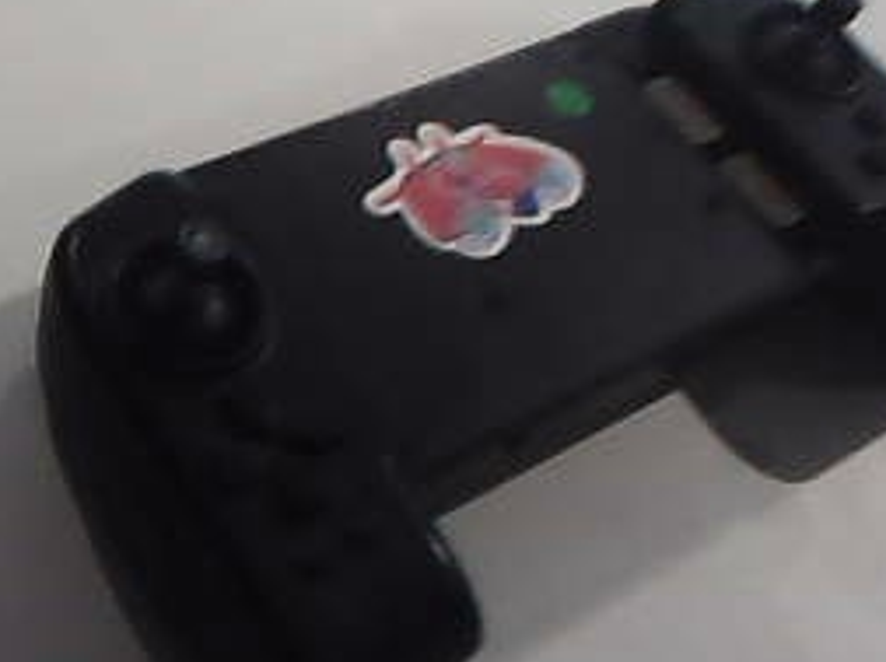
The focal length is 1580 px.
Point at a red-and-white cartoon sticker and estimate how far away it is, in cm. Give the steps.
Location: (471, 187)
Endpoints: (394, 164), (550, 216)
Size in the image = sqrt((550 - 394)^2 + (216 - 164)^2) = 164 px
True size: about 3.5 cm
Distance = focal length * true size / size in the image = 1580 * 3.5 / 164 = 33.7 cm
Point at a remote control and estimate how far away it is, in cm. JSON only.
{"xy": [323, 331], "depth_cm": 29.7}
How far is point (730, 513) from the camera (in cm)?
33.1
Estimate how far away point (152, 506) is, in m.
0.27
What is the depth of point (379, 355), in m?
0.30
